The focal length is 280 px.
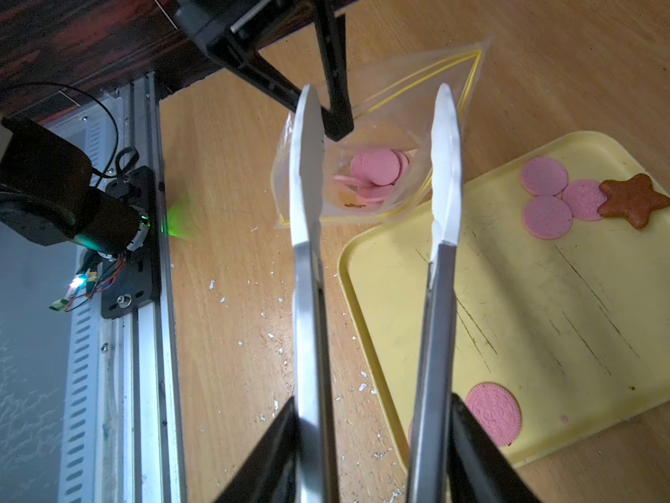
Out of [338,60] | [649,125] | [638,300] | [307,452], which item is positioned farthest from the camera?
[649,125]

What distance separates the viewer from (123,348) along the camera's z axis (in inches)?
13.87

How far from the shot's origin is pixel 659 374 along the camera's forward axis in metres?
0.190

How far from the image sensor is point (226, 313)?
32.8cm

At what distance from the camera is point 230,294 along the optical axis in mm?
335

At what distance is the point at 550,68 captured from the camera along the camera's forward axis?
1.011 ft

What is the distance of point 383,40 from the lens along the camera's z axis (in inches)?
15.93

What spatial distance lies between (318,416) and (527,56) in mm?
438

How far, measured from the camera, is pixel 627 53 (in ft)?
0.935

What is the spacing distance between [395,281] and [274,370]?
0.147m

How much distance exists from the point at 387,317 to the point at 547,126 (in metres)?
0.264

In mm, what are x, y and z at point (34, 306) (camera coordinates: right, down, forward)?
(-391, 67, 419)

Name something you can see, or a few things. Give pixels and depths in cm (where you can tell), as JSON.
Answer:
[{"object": "brown star cookie", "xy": [634, 200], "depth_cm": 22.1}, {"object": "clear resealable bag", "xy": [386, 130]}, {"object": "yellow tray", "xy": [568, 304], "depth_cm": 22.4}]

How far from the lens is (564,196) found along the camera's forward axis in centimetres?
25.3

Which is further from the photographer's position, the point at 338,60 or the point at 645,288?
the point at 645,288

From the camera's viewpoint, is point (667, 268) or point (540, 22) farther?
point (540, 22)

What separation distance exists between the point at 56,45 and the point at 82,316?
402mm

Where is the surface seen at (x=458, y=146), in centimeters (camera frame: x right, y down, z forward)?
(4.7, -3.7, 10.1)
